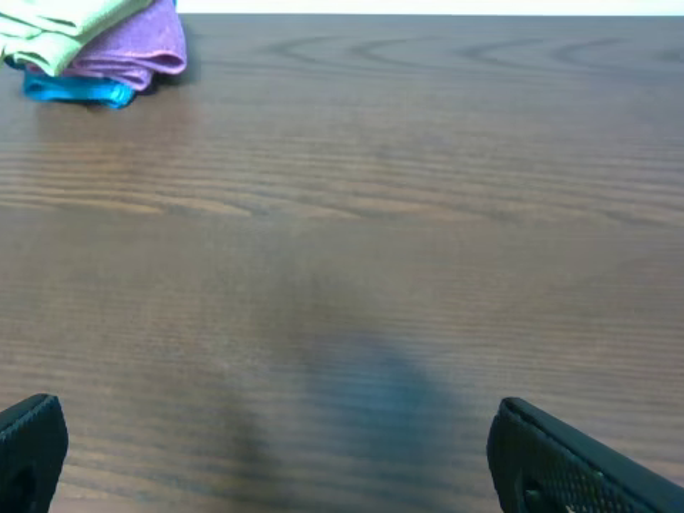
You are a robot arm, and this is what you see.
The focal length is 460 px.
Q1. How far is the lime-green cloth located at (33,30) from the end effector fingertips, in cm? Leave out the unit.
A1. 36

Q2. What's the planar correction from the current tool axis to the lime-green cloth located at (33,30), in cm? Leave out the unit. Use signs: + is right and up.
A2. (-18, 7)

